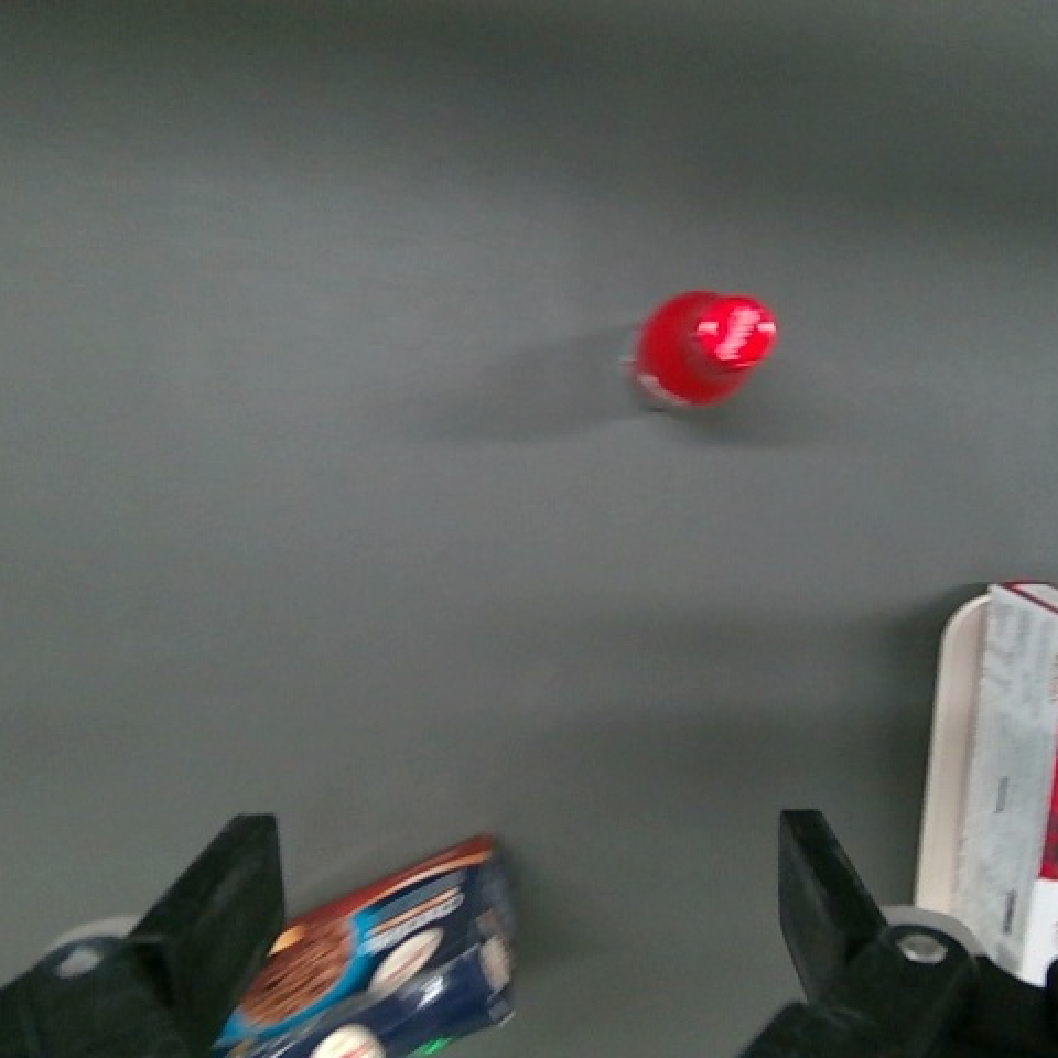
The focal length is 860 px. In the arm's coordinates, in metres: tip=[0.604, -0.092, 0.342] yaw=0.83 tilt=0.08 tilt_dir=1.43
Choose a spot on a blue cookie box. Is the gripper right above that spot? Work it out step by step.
Blue cookie box: pixel (378, 966)
Going straight down, the gripper lands at: (521, 564)
Error right in the image ≈ -0.078 m
Error up in the image ≈ -0.198 m
Image right, in the arm's axes = (cos(yaw), sin(yaw)) = (cos(0.83), sin(0.83)) = (0.675, 0.738)
Image up, in the arm's axes = (-sin(yaw), cos(yaw)) = (-0.738, 0.675)
Move = error right × image right + error up × image up = -0.078 × (0.675, 0.738) + (-0.198) × (-0.738, 0.675) = (0.093, -0.191) m
Target = tip + move = (0.604, -0.092) + (0.093, -0.191) = (0.697, -0.283) m
Length of the move = √(0.093² + (-0.191)²) = 0.212 m
Lined up (within 0.02 m)? 0.212 ≥ 0.02, so no
